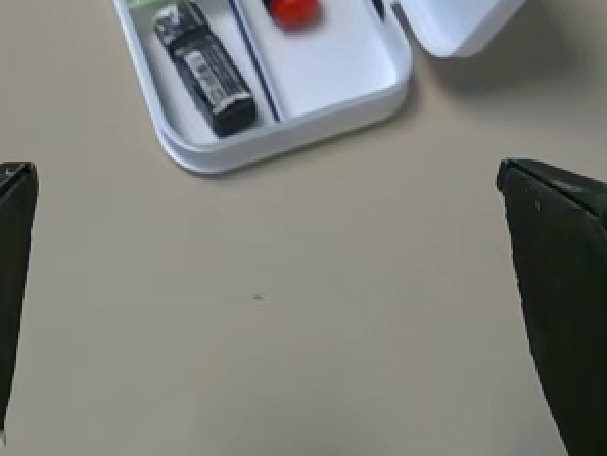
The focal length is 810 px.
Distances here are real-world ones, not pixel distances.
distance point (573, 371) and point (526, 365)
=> about 145 millimeters
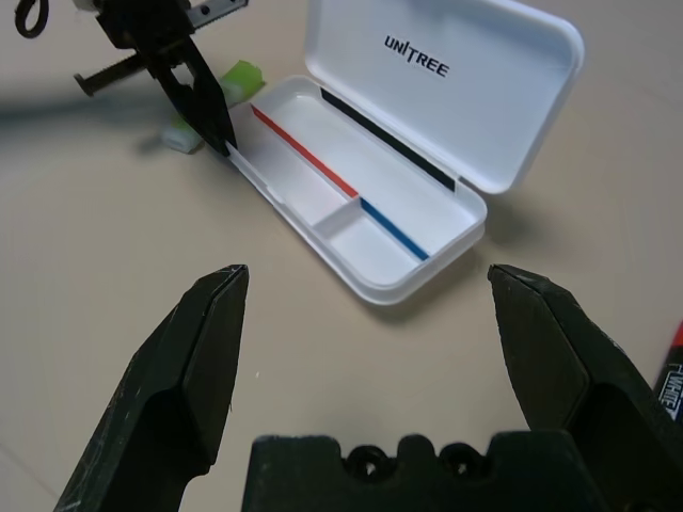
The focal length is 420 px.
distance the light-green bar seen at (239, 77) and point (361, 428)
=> about 297 millimeters
